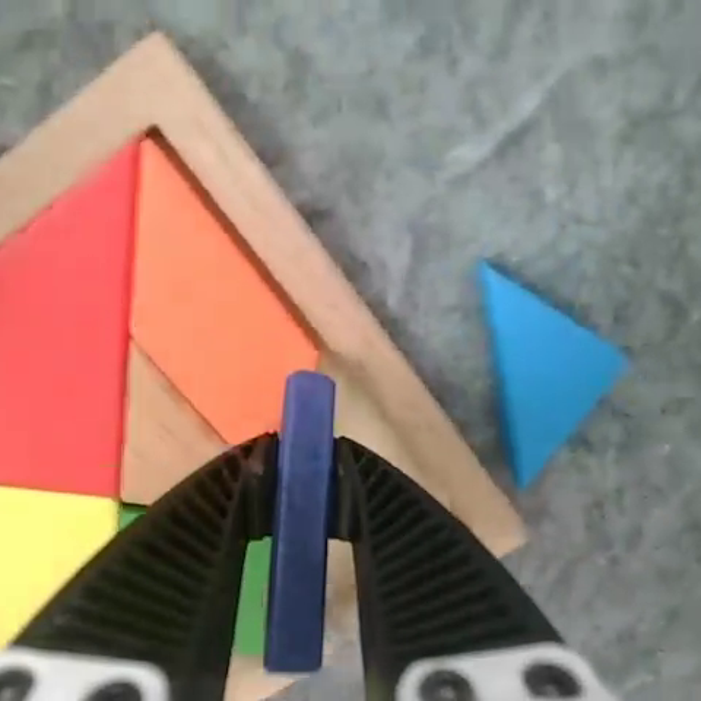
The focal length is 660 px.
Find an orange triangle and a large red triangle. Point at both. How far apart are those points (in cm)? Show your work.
Orange triangle: pixel (202, 294), depth ≈ 12.8 cm
Large red triangle: pixel (12, 380), depth ≈ 13.0 cm
Offset in the image plane ≈ 4.1 cm
Depth offset = 13.0 - 12.8 = 0.2 cm
Total distance = sqrt(offset in the image plane^2 + depth offset^2) = sqrt(4.1^2 + 0.2^2) = 4.1 cm
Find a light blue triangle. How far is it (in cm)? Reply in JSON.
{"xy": [541, 364], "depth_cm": 13.1}
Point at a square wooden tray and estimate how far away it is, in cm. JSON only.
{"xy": [218, 167], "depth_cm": 11.9}
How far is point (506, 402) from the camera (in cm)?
13.5
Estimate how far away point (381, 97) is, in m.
0.122
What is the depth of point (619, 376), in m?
0.143
